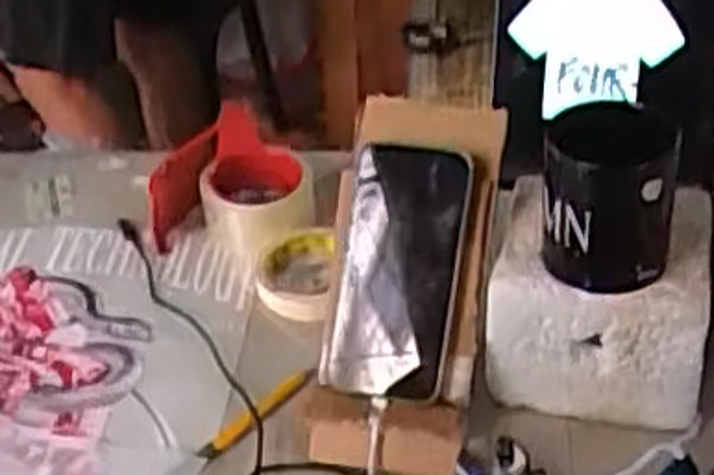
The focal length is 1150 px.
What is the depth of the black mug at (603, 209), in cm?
73.5
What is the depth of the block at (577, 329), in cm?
80.7
